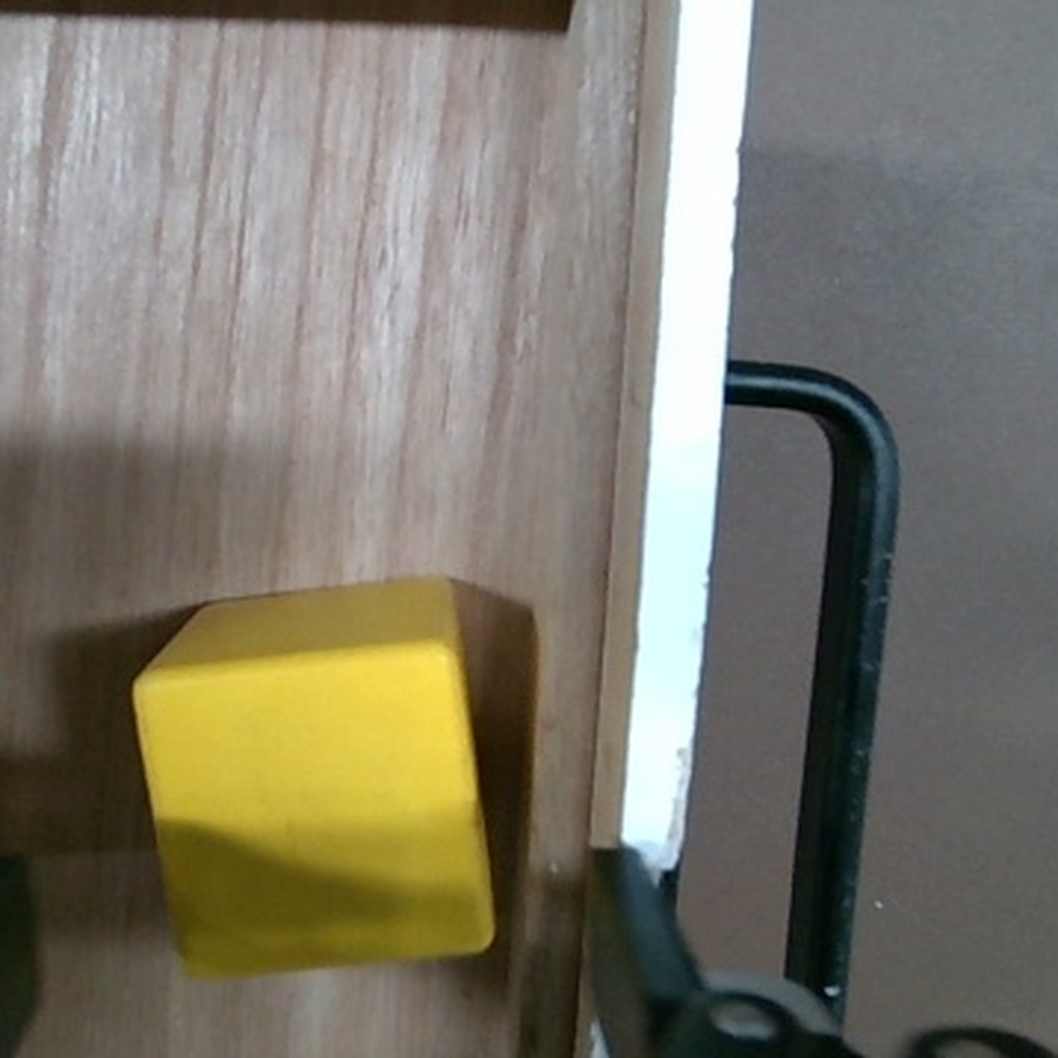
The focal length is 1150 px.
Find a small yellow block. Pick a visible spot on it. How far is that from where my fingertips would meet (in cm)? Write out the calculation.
Where the fingertips would meet: pixel (310, 887), depth ≈ 16.4 cm
Small yellow block: pixel (302, 719), depth ≈ 16.6 cm
Forward = object depth − fingertip depth = 16.6 − 16.4 = 0.2 cm
Right of the fingertips ≈ -0.1 cm
Down from the fingertips ≈ -2.4 cm
Distance = √(forward² + right² + down²) = √(0.2² + (-0.1)² + (-2.4)²) = 2.4 cm
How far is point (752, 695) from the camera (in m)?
0.336
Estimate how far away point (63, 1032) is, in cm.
22.4
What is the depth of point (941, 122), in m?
0.313
